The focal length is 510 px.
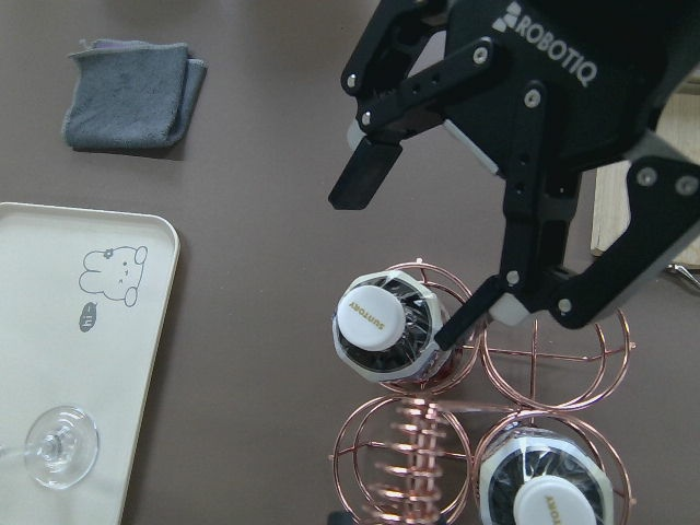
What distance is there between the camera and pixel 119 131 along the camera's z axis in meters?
0.516

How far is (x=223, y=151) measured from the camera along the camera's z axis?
514 mm

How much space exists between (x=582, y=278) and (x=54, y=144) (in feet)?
1.824

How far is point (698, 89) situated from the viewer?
1.532ft

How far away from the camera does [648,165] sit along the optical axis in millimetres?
136

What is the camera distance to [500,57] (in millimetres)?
163

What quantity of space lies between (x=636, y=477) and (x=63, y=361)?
1.654 feet

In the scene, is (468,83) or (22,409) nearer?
(468,83)

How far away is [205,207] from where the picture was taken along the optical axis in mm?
500

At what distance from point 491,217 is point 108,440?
39.7 centimetres

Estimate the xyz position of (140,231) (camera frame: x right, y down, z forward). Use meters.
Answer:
(-0.205, -0.033, 0.497)

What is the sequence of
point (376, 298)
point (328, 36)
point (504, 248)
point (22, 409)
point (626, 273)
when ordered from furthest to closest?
1. point (328, 36)
2. point (22, 409)
3. point (376, 298)
4. point (504, 248)
5. point (626, 273)

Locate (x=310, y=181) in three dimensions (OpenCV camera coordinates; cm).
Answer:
(-4.0, -8.3, 49.7)

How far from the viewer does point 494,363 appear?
17.15 inches

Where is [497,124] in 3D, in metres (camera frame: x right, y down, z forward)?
(0.049, -0.047, 0.171)

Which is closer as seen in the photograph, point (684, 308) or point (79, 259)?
point (684, 308)

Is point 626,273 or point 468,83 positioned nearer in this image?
point 626,273

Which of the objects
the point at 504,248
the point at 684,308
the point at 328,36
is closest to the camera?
the point at 504,248

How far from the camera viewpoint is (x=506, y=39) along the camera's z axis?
164 mm

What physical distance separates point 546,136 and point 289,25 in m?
0.465

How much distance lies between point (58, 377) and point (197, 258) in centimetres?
16.6

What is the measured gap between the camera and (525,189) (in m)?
0.160

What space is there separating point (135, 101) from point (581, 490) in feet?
1.709
